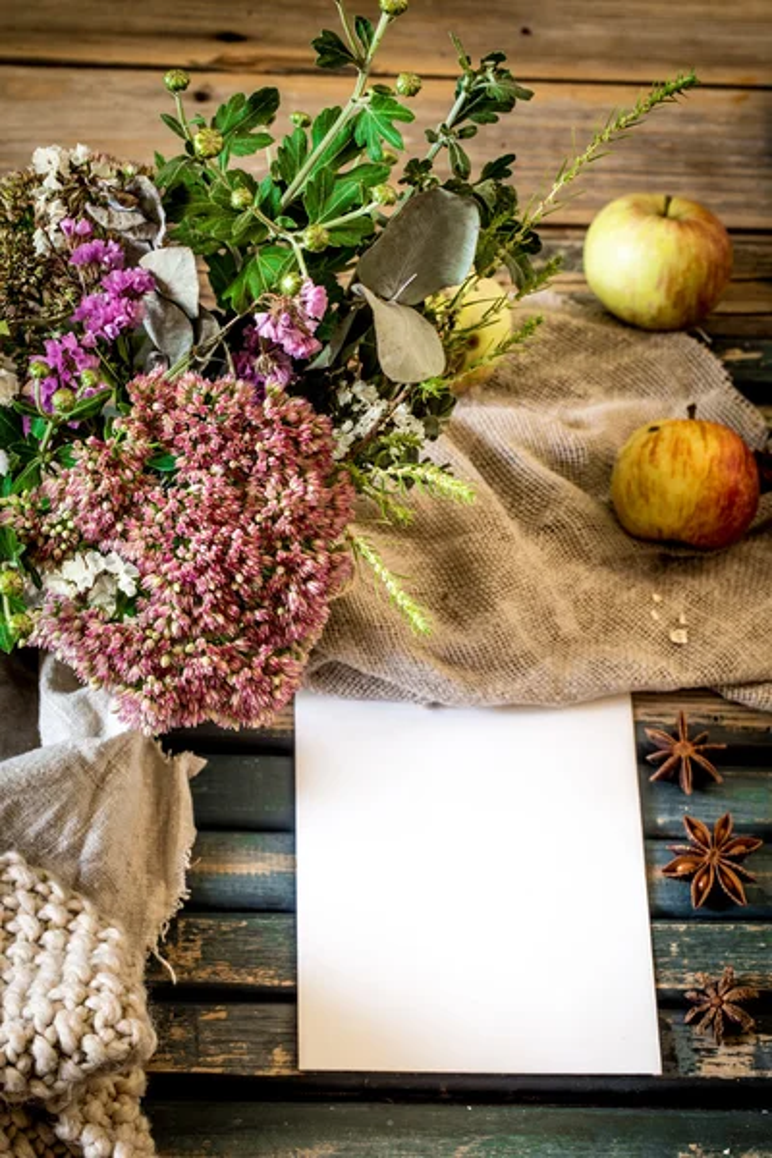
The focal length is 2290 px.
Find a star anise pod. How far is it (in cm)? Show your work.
Location: (713, 859)
Edge pixels: (670, 848), (755, 879)
Apparent size = sqrt((755 - 670)**2 + (879 - 848)**2) = 90 px
Actual size ~ 3.6 cm
Depth = focal length * actual size / apparent size = 2290 * 3.6 / 90 = 91.6 cm
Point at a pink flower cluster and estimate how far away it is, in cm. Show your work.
Location: (195, 549)
Edge pixels: (157, 730), (238, 383)
Apparent size = sqrt((238 - 157)**2 + (730 - 383)**2) = 356 px
Actual size ~ 11.8 cm
Depth = focal length * actual size / apparent size = 2290 * 11.8 / 356 = 75.9 cm
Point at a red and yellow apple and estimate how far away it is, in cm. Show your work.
Location: (657, 261)
Edge pixels: (585, 238), (728, 280)
Apparent size = sqrt((728 - 585)**2 + (280 - 238)**2) = 149 px
Actual size ~ 6.7 cm
Depth = focal length * actual size / apparent size = 2290 * 6.7 / 149 = 103.0 cm
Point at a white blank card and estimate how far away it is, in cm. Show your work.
Location: (473, 890)
Edge pixels: (381, 705), (558, 1072)
Apparent size = sqrt((558 - 381)**2 + (1072 - 705)**2) = 407 px
Actual size ~ 15.8 cm
Depth = focal length * actual size / apparent size = 2290 * 15.8 / 407 = 88.9 cm
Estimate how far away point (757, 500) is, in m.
0.968
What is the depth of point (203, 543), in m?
0.748
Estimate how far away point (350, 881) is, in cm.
88.8
